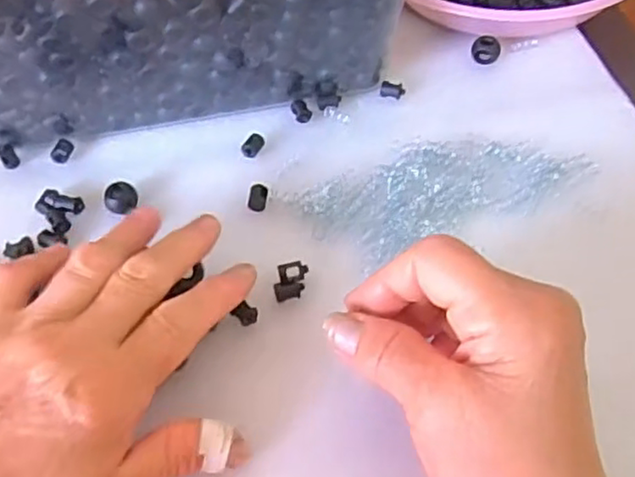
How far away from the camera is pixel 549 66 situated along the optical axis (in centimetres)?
40.8

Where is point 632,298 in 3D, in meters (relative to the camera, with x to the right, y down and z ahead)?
(0.142, 0.027, 0.298)

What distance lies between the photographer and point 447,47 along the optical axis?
17.14 inches

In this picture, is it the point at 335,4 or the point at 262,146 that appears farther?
the point at 262,146

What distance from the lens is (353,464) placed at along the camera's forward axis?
10.80 inches

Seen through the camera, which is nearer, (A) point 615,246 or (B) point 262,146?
(A) point 615,246

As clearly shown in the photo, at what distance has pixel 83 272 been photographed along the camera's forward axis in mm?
266

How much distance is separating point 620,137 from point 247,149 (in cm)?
20.7

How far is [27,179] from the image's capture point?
0.391 meters

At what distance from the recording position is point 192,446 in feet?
0.848

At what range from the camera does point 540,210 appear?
1.109 feet

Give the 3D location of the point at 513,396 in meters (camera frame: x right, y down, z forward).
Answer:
(0.060, 0.049, 0.204)

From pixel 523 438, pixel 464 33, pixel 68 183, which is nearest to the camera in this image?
pixel 523 438

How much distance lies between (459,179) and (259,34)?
0.440 feet

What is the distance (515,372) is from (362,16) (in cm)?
22.7

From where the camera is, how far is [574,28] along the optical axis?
16.84 inches

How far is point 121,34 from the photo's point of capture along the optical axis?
0.340 metres

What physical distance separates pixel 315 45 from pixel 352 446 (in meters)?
0.215

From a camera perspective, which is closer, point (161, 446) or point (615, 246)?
point (161, 446)

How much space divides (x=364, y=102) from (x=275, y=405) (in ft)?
0.657

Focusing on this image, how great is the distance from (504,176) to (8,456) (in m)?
0.266

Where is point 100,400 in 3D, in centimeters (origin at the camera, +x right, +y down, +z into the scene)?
(-7.5, 5.6, 23.0)

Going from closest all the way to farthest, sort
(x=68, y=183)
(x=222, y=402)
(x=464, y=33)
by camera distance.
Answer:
(x=222, y=402)
(x=68, y=183)
(x=464, y=33)
